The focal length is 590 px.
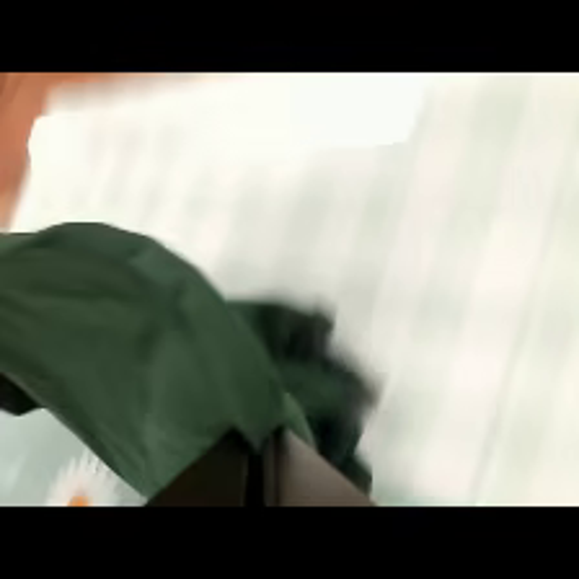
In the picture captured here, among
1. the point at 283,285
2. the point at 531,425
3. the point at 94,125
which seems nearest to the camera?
the point at 531,425

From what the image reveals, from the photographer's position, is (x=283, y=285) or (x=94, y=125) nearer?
(x=283, y=285)

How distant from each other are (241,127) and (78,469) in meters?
0.418

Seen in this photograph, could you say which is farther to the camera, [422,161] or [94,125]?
[94,125]

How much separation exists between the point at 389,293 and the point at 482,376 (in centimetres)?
10.5

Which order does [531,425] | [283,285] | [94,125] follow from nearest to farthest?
[531,425] < [283,285] < [94,125]

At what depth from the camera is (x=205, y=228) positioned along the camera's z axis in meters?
0.654

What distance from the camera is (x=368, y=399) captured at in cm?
48.7

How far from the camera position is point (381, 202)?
1.736 feet

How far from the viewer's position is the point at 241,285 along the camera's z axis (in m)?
0.600

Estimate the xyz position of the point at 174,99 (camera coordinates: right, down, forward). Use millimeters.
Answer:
(-98, -285, 759)

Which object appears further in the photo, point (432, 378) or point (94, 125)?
point (94, 125)

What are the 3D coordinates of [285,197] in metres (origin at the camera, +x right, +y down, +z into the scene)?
(0.035, -0.126, 0.597)

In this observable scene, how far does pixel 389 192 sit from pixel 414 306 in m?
0.110

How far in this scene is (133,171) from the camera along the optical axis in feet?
2.503

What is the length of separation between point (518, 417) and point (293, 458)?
0.318 meters

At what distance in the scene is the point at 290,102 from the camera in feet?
2.071

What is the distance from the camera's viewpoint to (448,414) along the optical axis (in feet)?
1.474

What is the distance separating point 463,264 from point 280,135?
25.6 cm

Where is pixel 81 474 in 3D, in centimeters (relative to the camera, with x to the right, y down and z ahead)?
(-18.3, 16.4, 63.9)

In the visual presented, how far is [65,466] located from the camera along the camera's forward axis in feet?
2.152

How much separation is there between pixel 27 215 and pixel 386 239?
58.4cm

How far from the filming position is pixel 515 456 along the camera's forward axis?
0.417 metres
